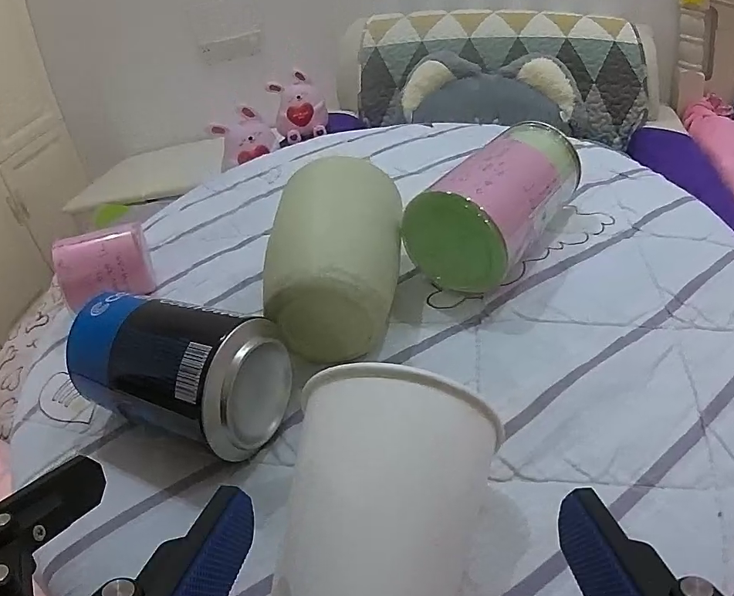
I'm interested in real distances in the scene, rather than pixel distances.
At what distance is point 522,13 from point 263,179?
34.16 inches

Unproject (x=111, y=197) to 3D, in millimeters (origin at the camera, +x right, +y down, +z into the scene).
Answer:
(-815, -346, 1354)

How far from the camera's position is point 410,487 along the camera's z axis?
12.2cm

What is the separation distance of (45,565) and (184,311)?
0.499ft

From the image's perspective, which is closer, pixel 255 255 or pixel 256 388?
pixel 256 388

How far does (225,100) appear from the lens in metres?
1.424

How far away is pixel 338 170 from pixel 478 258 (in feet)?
0.303

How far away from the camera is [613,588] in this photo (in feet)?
0.231

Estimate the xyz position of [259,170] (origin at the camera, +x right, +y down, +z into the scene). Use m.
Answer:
(-0.113, -0.136, 0.484)

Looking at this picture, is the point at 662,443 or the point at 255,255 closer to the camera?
the point at 662,443

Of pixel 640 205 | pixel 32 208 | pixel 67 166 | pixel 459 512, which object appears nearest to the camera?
pixel 459 512

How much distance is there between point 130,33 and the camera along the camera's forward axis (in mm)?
1314

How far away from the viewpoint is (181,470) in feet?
0.673

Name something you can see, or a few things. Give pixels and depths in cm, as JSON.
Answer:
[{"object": "white paper cup", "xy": [387, 514], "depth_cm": 11.8}, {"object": "table", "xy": [643, 397], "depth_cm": 18.7}]

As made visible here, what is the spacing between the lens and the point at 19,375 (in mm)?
1023

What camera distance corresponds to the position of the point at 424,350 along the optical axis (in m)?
0.240

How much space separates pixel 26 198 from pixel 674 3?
85.96 inches

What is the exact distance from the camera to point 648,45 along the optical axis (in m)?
0.825
